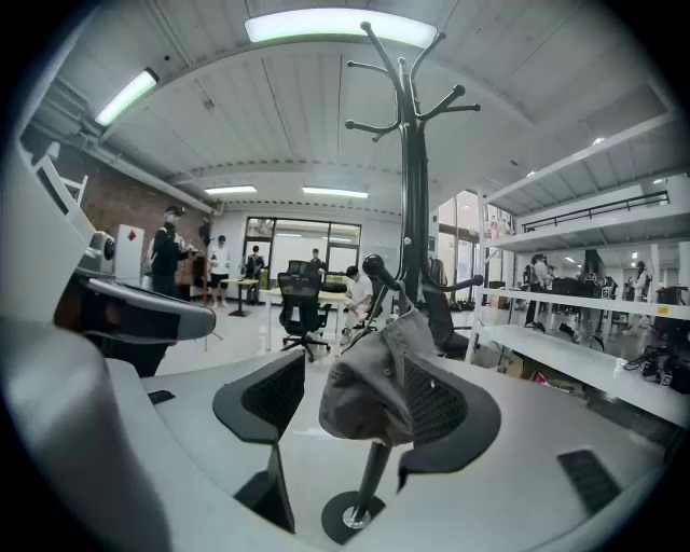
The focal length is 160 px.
The distance from the camera to the surface at column 273, row 195 minus the distance to the coat rack at column 412, row 184 comes out to 3.26 m.
Comparing the surface at column 502, row 277 and the surface at column 254, row 331, the smaller distance from the camera belongs to the surface at column 254, row 331.
Relative to the camera, the surface at column 330, row 362 sits at a depth of 1.75 m.
Between the surface at column 299, row 243 and the surface at column 281, row 297, the one lying at greater depth is the surface at column 299, row 243.
The straight-line distance between the coat rack at column 412, row 184 and the surface at column 502, row 277 is 5.61 m.
In the real scene, the surface at column 299, row 243 and the surface at column 330, row 362 are separated by 3.18 m, point to point.
The surface at column 254, row 331 and the surface at column 281, row 297 are 1.09 m apart.
